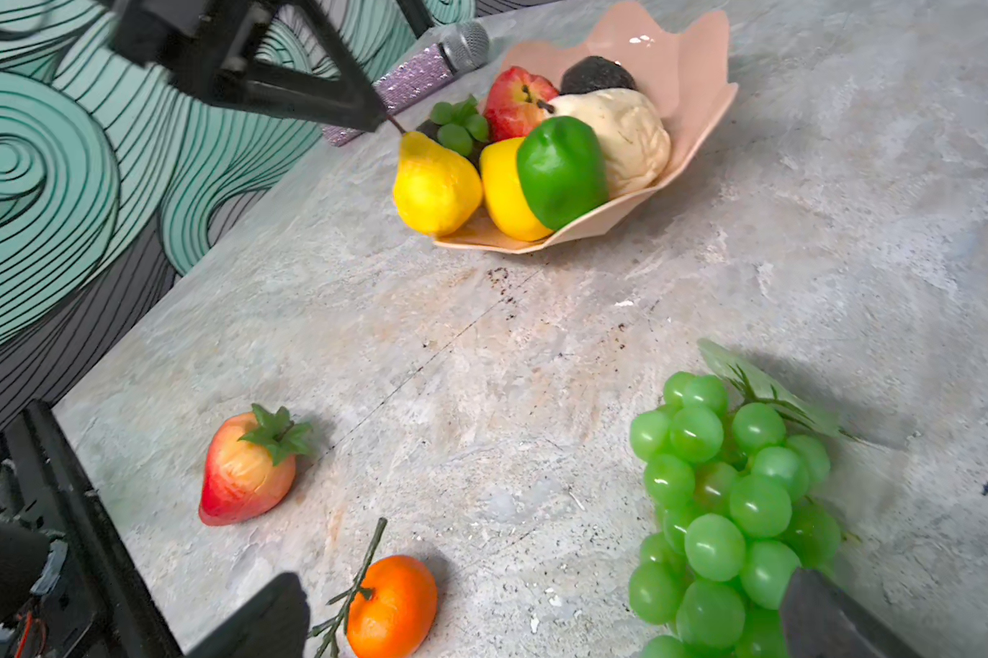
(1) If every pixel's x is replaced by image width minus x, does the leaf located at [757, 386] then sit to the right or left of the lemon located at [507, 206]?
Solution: left
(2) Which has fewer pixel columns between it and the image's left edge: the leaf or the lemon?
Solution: the lemon
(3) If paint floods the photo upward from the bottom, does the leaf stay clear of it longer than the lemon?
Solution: no
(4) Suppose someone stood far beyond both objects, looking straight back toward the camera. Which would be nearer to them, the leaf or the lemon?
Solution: the lemon
